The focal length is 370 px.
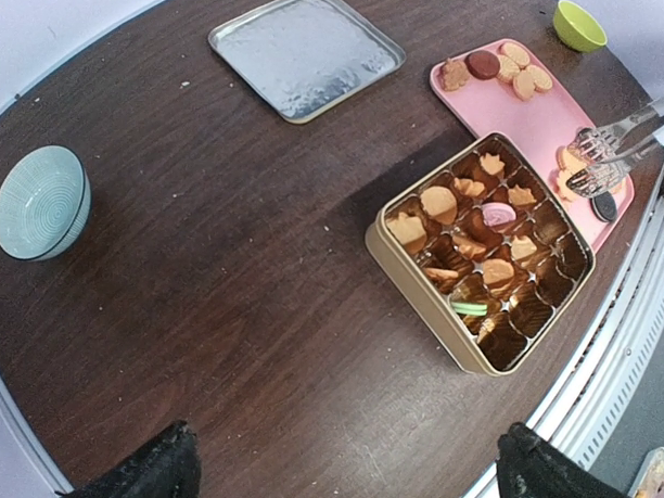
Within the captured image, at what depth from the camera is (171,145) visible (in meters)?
0.348

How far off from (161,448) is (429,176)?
29.1 centimetres

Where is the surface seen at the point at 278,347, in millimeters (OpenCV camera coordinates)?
(-47, 86, 310)

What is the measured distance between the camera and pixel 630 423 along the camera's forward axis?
0.327 meters

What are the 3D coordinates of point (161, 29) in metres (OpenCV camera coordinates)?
(-0.228, -0.291, 0.391)

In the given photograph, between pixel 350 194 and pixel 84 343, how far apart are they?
0.300m

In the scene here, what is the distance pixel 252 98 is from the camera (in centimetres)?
37.5

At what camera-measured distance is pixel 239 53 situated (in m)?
0.388

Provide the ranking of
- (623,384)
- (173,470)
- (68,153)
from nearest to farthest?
(173,470)
(68,153)
(623,384)

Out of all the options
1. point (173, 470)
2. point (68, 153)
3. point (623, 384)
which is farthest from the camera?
point (623, 384)

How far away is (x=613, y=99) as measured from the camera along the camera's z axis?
48.3 centimetres

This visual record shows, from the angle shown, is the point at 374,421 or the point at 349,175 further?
the point at 349,175

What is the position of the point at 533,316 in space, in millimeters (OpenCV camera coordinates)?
(194, 64, 312)

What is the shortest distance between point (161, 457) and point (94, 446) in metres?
0.293

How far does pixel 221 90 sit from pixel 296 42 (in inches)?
4.48

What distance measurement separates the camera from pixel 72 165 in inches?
10.88

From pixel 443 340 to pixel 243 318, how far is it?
0.182m

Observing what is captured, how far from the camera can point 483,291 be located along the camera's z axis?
302mm

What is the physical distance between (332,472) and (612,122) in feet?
2.140

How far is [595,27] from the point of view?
1.563 ft

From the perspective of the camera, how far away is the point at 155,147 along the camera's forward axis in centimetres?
34.6

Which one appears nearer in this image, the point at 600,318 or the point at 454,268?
the point at 454,268
